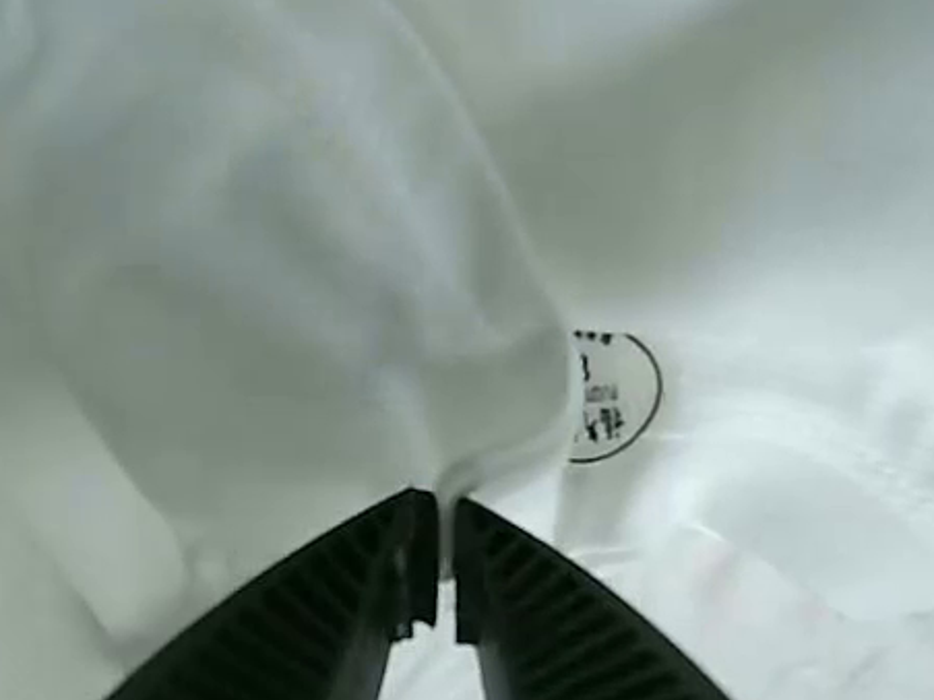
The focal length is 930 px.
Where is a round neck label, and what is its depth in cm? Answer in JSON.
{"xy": [614, 397], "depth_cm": 15.2}
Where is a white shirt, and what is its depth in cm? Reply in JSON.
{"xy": [218, 209], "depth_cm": 13.9}
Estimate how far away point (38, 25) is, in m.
0.13
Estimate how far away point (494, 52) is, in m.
0.13
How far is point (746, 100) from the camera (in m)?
0.13
